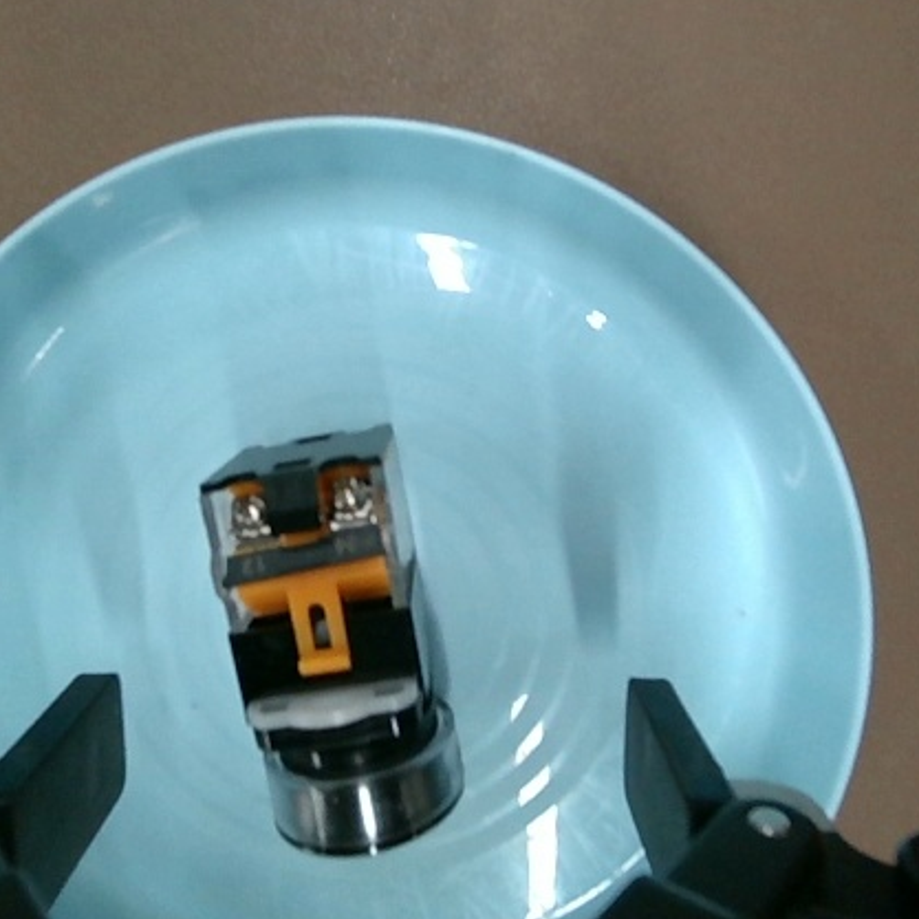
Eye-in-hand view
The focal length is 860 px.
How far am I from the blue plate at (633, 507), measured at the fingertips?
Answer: approximately 0.07 metres
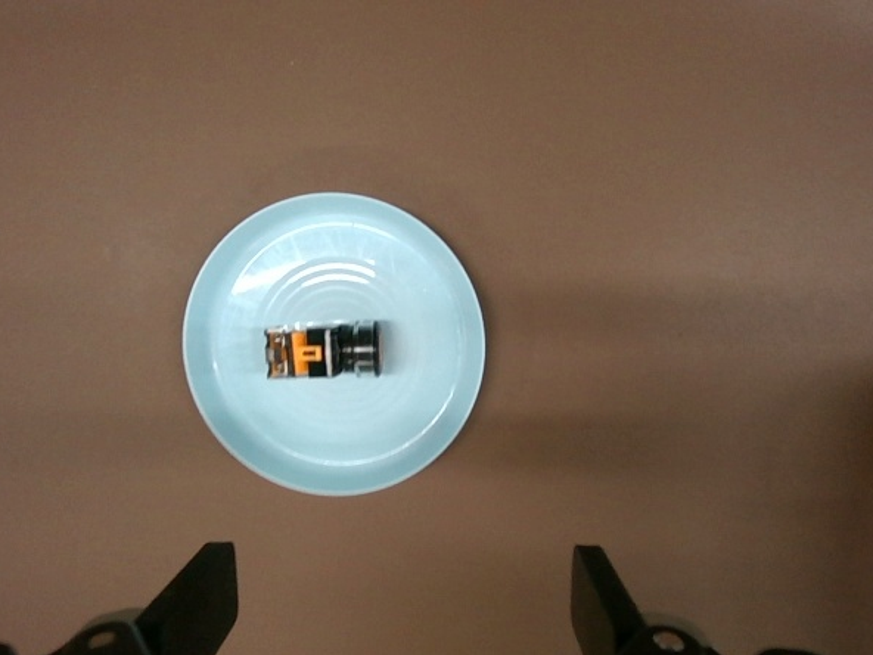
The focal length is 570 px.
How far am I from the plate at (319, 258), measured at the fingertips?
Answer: approximately 0.24 metres
